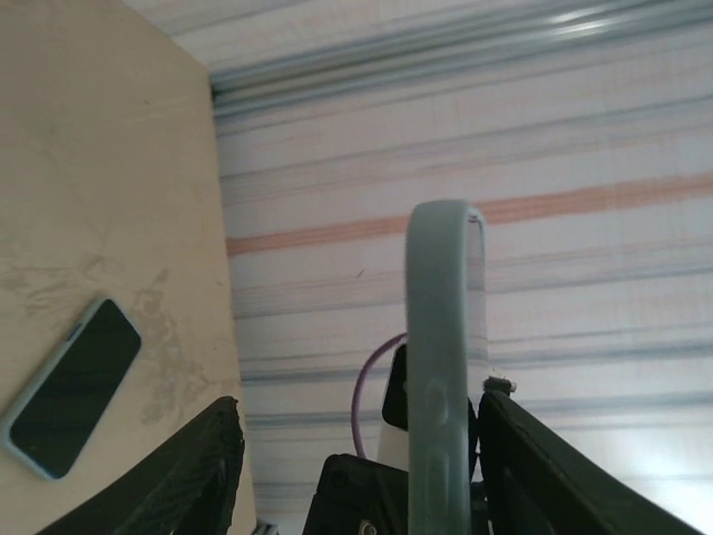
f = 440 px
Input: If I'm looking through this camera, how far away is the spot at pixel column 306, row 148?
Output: 708 mm
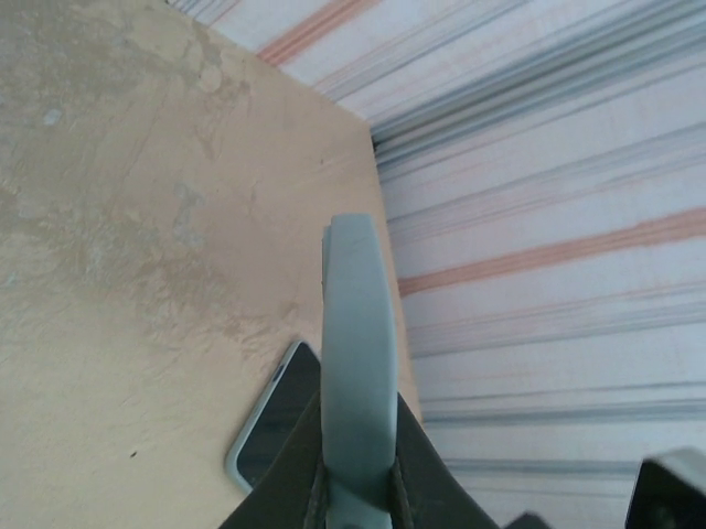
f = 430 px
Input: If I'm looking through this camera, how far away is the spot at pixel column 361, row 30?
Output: 493 mm
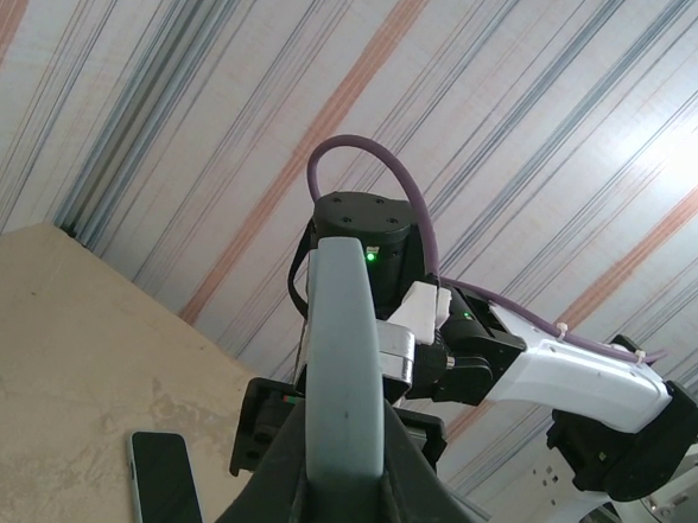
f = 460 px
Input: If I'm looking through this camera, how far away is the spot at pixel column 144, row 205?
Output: 798 mm
